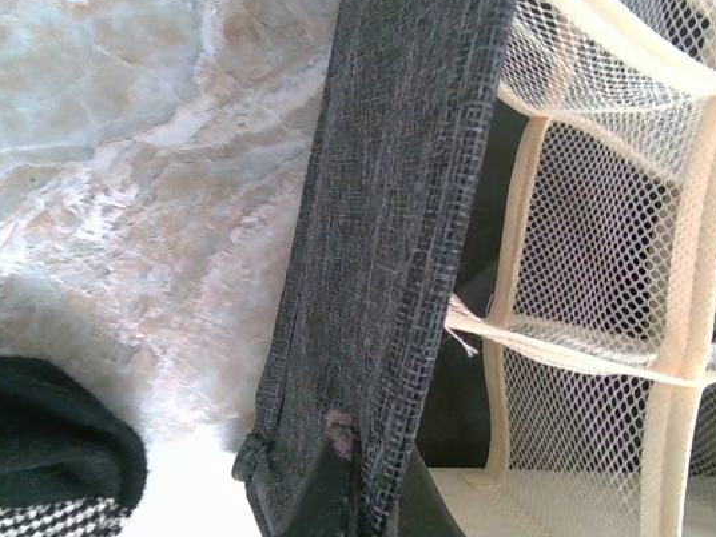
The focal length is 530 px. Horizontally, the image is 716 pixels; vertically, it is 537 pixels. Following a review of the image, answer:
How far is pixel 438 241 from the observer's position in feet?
0.227

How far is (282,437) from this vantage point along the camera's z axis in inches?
5.54

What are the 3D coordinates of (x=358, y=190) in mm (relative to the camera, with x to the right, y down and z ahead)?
(0, -16, 108)

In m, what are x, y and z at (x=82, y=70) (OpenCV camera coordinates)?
(-0.070, -0.050, 0.131)

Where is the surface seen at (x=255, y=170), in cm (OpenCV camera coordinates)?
(-3.0, -2.9, 15.4)

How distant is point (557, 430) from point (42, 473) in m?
0.138

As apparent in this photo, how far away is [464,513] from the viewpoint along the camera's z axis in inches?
6.07

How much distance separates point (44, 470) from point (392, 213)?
4.15 inches

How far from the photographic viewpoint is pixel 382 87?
0.102 meters

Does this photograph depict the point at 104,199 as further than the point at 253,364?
No

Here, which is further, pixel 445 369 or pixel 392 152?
pixel 445 369

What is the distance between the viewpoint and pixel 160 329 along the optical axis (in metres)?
0.149

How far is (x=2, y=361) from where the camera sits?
0.121m

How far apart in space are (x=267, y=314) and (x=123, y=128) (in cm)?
6.6

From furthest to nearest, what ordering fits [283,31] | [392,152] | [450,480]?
[450,480] > [283,31] > [392,152]

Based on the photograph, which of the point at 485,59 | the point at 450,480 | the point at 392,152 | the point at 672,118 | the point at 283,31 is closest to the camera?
the point at 485,59

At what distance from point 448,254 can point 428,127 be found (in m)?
0.021

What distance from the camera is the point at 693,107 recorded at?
0.387 feet

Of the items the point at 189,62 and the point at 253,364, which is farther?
the point at 253,364

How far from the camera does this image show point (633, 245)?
0.481 ft

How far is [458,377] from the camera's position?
17.7cm

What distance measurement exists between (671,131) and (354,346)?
9.4 cm
